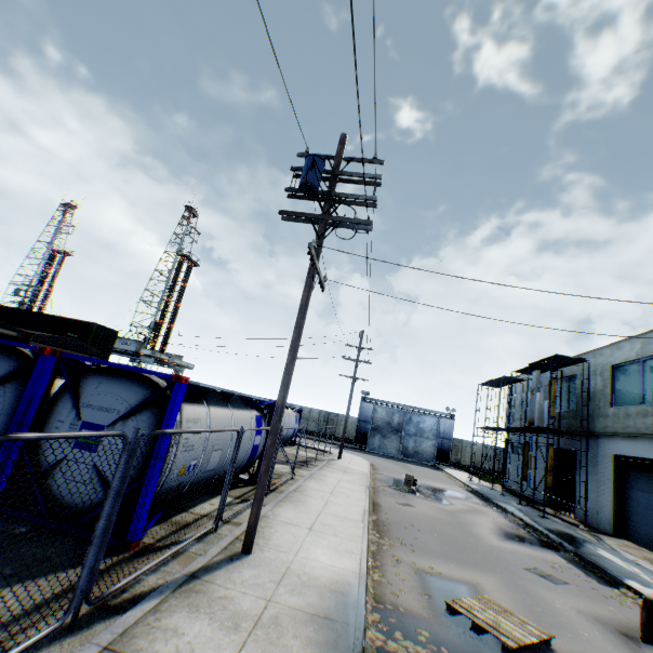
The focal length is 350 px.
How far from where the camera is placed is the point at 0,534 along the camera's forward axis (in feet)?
18.4

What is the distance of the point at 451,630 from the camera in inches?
229

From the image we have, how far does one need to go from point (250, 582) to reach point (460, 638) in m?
3.59

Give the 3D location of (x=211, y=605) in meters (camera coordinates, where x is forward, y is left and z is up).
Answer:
(4.84, 1.61, -3.91)

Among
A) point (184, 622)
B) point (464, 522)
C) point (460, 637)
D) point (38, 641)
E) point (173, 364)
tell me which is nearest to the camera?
point (38, 641)

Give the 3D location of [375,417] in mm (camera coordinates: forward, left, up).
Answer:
(43206, -6189, -11470)

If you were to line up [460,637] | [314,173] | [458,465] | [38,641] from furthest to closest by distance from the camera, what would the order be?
[458,465], [314,173], [460,637], [38,641]

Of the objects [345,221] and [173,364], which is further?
[173,364]

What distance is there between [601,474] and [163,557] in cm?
2242

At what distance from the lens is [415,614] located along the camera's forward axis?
20.1 feet

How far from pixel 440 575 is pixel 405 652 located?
368 cm

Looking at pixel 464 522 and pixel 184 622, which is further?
pixel 464 522

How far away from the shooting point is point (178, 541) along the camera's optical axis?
21.8 ft

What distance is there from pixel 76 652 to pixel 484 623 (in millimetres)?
6121

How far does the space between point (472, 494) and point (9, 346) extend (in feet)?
82.4

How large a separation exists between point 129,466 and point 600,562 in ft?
49.2

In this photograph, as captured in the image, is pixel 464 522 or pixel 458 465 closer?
pixel 464 522

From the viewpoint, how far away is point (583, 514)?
18122 millimetres

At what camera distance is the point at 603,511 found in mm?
17967

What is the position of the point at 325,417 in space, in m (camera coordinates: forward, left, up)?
(43.96, 0.05, -11.64)

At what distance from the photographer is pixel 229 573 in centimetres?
582

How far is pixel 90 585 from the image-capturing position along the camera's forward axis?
4080 millimetres

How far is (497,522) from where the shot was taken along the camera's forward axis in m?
15.5
